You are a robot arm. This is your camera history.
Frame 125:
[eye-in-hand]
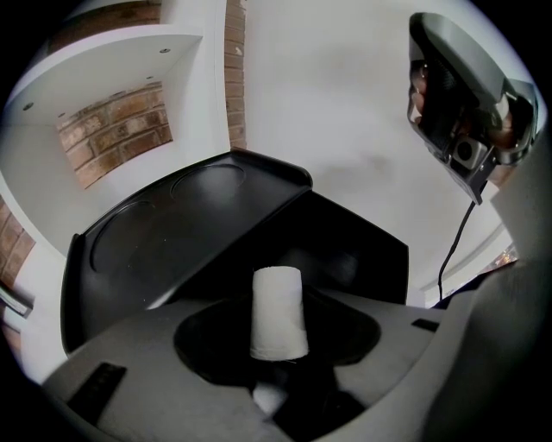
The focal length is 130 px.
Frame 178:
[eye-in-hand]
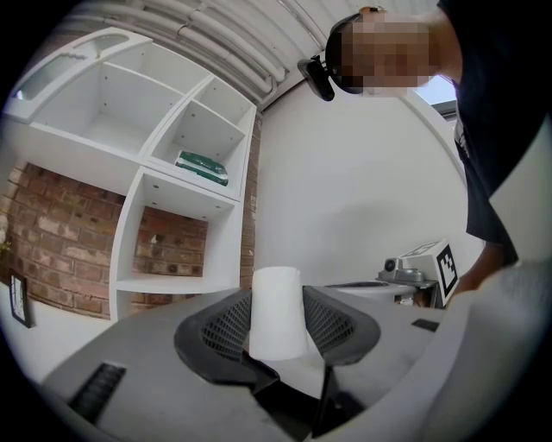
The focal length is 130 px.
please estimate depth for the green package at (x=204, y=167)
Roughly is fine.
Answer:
14 inches.
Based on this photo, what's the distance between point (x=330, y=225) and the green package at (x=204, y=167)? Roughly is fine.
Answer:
I'd say 21 inches.
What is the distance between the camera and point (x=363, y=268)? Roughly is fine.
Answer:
It's 16 inches away.
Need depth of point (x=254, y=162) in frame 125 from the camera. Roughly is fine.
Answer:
Maybe 6 inches.
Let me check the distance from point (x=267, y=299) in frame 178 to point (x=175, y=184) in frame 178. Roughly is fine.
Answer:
13 inches
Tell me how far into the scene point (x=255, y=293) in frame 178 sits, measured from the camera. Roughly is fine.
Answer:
4 inches from the camera.
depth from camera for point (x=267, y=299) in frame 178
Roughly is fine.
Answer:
It's about 4 inches away.
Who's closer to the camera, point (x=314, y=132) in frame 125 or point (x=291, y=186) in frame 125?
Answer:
Should be point (x=291, y=186) in frame 125.
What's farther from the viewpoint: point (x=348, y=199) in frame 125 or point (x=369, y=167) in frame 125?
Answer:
I think point (x=348, y=199) in frame 125.
